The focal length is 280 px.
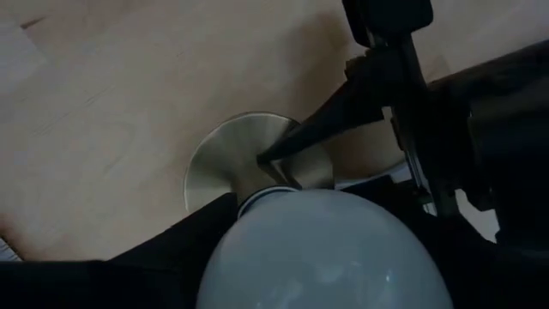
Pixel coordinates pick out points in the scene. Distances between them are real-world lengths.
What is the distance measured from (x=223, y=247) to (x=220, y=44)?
148 millimetres

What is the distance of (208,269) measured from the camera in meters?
0.07

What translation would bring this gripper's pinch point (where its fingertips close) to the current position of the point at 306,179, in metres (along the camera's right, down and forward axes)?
(0.010, -0.002, 0.083)

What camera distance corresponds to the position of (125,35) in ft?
0.56

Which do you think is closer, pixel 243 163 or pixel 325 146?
pixel 243 163

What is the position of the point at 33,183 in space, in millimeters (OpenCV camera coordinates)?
(-156, 17, 178)

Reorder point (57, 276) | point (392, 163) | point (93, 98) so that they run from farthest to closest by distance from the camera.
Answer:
point (392, 163), point (93, 98), point (57, 276)

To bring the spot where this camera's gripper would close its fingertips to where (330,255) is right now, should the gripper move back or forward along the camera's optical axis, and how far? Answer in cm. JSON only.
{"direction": "back", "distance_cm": 5.2}

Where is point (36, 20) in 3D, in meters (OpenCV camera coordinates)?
(-0.141, -0.079, 0.162)

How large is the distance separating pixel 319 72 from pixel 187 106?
9.2 cm

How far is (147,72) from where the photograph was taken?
0.578 ft

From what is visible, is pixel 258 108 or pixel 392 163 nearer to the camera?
pixel 258 108

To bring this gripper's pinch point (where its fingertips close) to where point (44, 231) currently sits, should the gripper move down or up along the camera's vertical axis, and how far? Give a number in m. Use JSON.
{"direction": "down", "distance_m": 0.031}

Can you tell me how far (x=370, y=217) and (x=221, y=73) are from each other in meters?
0.15

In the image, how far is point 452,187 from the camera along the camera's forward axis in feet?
0.40

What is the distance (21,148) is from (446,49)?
29.4 cm

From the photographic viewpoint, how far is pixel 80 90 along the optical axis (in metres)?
0.17

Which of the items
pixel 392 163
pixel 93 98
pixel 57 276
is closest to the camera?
pixel 57 276

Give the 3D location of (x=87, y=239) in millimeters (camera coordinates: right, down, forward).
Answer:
(-128, 57, 187)

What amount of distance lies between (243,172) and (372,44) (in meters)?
0.11

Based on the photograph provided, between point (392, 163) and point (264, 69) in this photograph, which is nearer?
point (264, 69)

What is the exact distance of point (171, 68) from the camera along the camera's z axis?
7.00 inches

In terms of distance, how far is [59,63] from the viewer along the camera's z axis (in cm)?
16.8

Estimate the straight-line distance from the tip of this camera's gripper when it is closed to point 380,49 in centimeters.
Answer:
7.6

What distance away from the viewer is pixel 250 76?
0.19 m

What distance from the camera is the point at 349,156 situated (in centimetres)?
21.1

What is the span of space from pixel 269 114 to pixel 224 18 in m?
0.07
